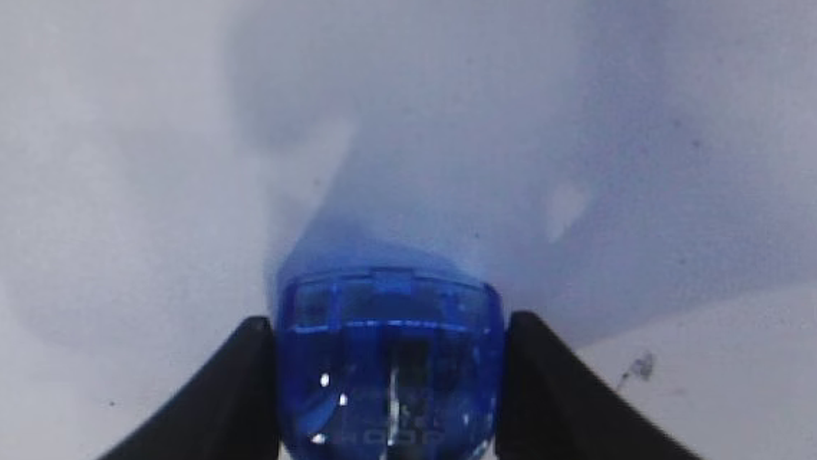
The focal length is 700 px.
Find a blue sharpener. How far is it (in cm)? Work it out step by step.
Position in the image: (388, 378)
Edge pixels: (277, 368), (497, 389)
Size in the image = √((497 - 277)² + (389 - 368)²) = 221 px
Physical size ≈ 3.5 cm
Distance = focal length · physical size / size in the image = 700 · 3.5 / 221 = 11.1 cm
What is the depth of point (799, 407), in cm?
13.5
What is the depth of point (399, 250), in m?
0.12
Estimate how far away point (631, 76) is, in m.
0.11
